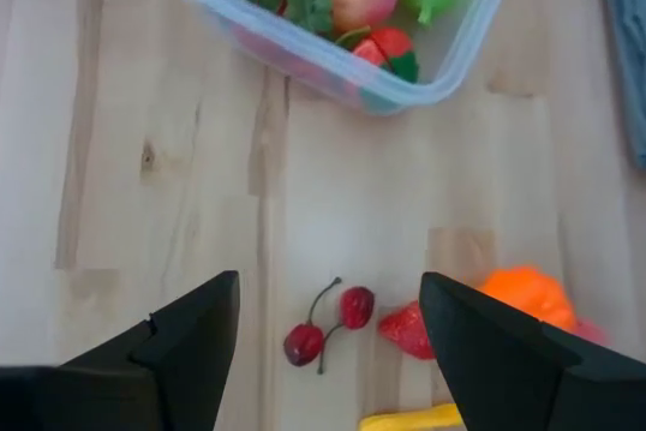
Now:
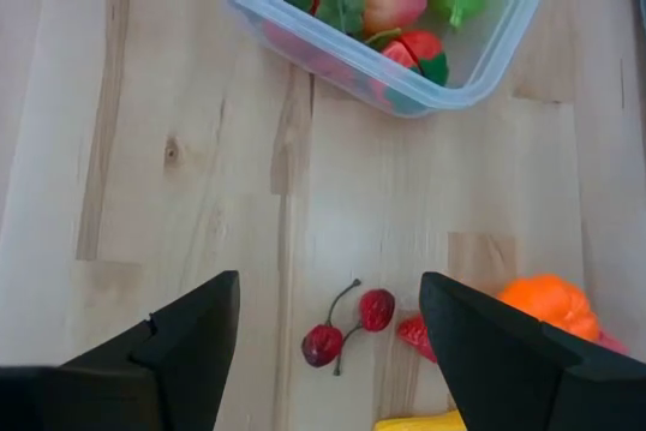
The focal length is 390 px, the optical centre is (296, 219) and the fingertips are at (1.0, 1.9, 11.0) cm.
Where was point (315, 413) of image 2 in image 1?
[299, 412]
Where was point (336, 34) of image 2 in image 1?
[307, 36]
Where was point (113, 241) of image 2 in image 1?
[92, 249]
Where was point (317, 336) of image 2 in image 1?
[298, 336]
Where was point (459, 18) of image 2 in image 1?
[428, 16]
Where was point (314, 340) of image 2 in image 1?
[295, 340]
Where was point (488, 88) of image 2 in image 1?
[455, 83]
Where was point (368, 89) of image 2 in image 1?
[340, 89]
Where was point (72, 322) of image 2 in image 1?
[53, 330]
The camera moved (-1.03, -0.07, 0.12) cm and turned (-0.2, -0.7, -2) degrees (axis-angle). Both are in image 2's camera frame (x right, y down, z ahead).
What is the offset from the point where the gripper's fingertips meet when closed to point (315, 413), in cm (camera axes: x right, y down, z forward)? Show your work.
Same point in image 1: (299, 412)
Lens distortion: small
With the camera's turn undone = (299, 412) rotated by (0.2, 0.7, 2) degrees = (297, 410)
Parallax in x = 297 - 315 = -18 px
Pixels from centre = 297 - 296 = 1 px
Depth = (focal length * move right - pixels from centre * move ahead) / parallax = (390 * (-1.03) - 1 * 0.12) / (-18) = (-401.7 - 0.12) / (-18) = -401.82 / (-18) = 22.3 cm
Right of the camera = (x - centre x) * depth / focal length = (315 - 296) * 22.3 / 390 = 1.1 cm
Down from the camera = (y - centre y) * depth / focal length = (413 - 219) * 22.3 / 390 = 11.1 cm
Offset = (right, down, depth) - fingertips = (1.1, 11.1, 22.3) - (1.0, 1.9, 11.0) = (0.1, 9.2, 11.3) cm
Would the fingertips close on that exact spot? no
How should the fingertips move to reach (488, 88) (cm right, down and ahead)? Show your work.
Same point in image 1: (455, 83)
Lens distortion: small
With the camera's turn undone = (455, 83) rotated by (0.2, 0.7, 2) degrees = (465, 87)
Parallax in x = 465 - 488 = -23 px
Pixels from centre = 465 - 296 = 169 px
Depth = (focal length * move right - pixels from centre * move ahead) / parallax = (390 * (-1.03) - 169 * 0.12) / (-23) = (-401.7 - 20.28) / (-23) = -421.98 / (-23) = 18.3 cm
Right of the camera = (x - centre x) * depth / focal length = (488 - 296) * 18.3 / 390 = 9.0 cm
Down from the camera = (y - centre y) * depth / focal length = (88 - 219) * 18.3 / 390 = -6.1 cm
Offset = (right, down, depth) - fingertips = (9.0, -6.1, 18.3) - (1.0, 1.9, 11.0) = (8.0, -8.0, 7.3) cm
Would the fingertips close on that exact spot? no
